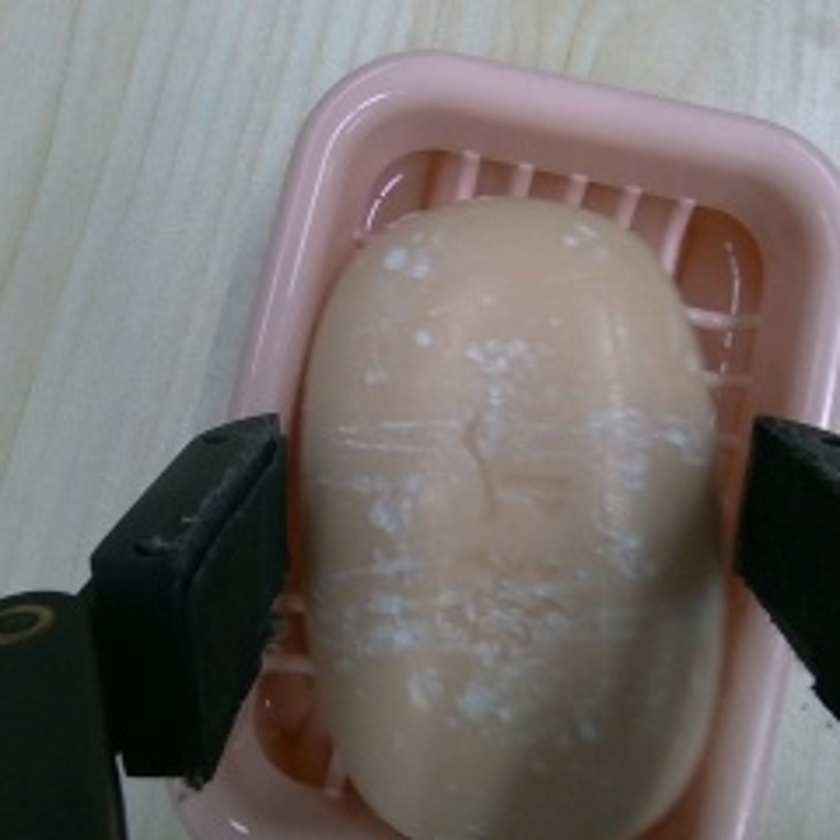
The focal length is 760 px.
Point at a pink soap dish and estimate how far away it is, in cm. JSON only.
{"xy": [439, 131], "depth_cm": 11.9}
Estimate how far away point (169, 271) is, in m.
0.141
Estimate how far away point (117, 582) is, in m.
0.065
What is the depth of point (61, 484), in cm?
13.9
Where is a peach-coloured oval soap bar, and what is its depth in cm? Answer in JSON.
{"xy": [505, 428], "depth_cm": 7.9}
